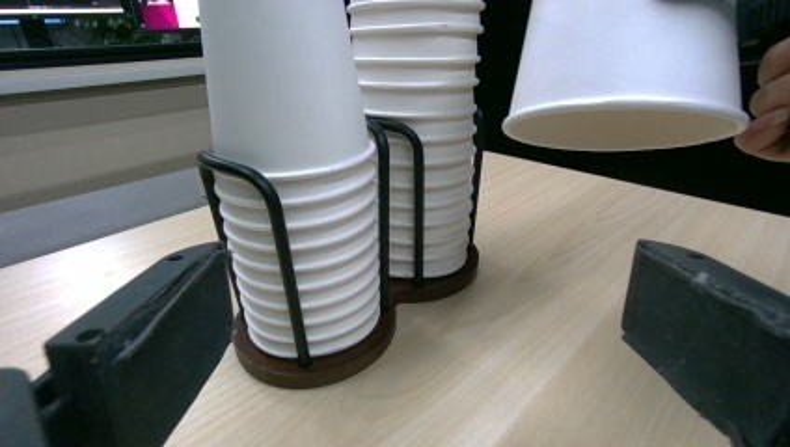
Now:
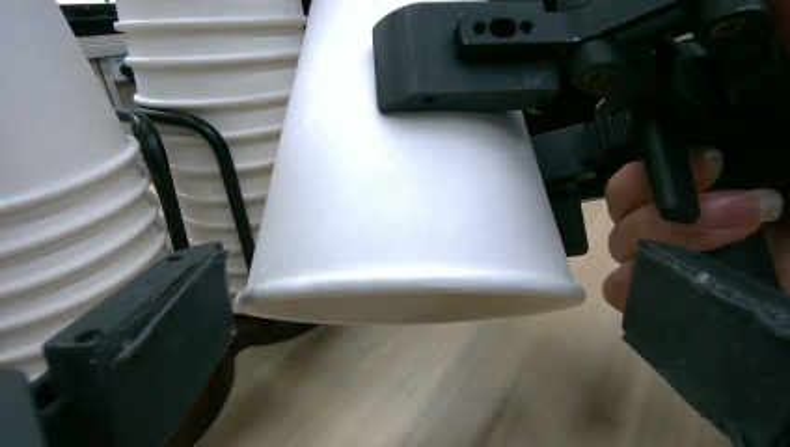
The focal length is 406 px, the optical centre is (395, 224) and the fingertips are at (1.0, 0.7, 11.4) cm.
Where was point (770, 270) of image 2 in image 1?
out of view
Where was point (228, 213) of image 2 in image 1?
[411, 198]
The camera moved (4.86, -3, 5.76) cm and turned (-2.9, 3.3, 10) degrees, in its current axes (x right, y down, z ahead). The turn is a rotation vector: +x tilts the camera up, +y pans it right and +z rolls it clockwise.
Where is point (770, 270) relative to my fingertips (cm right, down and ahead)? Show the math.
Match in image 1: out of view, so can't triangulate
Estimated depth ≈ 13.1 cm
Right of the camera = (x − centre x) × depth ÷ focal length = (770 − 395) × 13.1 ÷ 406 = 12.1 cm
Down from the camera = (y − centre y) × depth ÷ focal length = (270 − 224) × 13.1 ÷ 406 = 1.5 cm
From the fingertips = (right, down, depth) − fingertips = (12.1, 1.5, 13.1) − (1.0, 0.7, 11.4) = (11.1, 0.8, 1.7) cm
Would closing now pinch that exact spot? no
